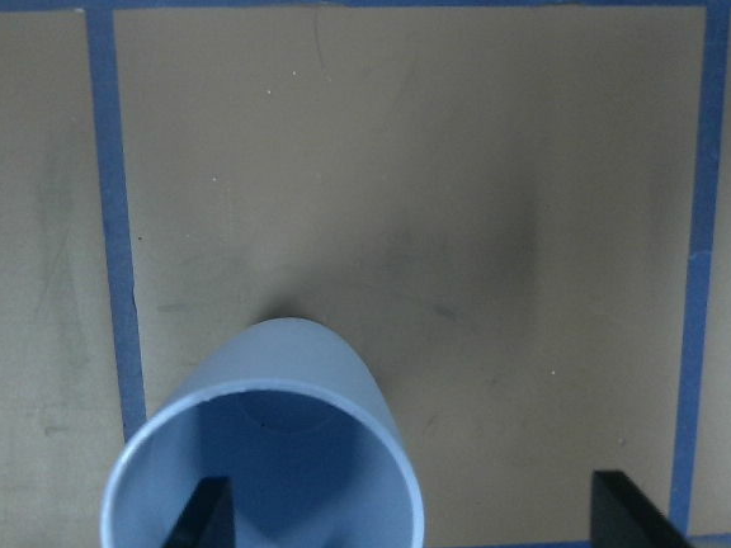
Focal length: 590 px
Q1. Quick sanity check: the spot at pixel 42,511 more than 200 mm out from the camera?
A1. yes

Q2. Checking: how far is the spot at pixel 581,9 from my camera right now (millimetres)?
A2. 222 mm

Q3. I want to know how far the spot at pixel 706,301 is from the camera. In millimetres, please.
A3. 246 mm

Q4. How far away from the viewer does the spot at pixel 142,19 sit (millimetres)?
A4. 215 mm

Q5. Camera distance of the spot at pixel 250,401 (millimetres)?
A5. 243 mm

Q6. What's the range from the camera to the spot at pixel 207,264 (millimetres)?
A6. 233 mm

